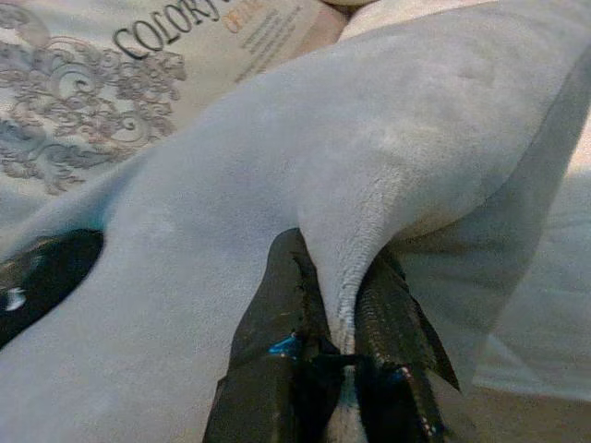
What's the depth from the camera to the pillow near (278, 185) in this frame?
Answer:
About 111 mm.
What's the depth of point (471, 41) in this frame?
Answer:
About 151 mm.
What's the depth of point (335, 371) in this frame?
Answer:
About 62 mm.
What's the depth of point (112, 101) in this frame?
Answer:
About 572 mm.
